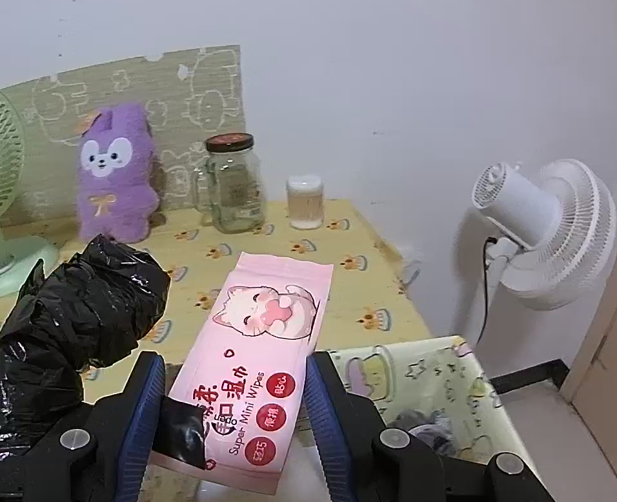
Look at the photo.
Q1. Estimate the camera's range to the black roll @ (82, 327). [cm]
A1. The depth is 11.5 cm.

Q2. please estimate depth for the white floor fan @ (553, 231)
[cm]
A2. The depth is 61.8 cm.

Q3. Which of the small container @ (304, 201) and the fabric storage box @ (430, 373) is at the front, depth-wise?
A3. The nearer one is the fabric storage box.

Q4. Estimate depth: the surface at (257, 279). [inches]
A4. Somewhere near 6.0 in.

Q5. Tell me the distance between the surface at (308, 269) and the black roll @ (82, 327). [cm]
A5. ~8.9 cm

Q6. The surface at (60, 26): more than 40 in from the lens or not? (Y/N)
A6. N.

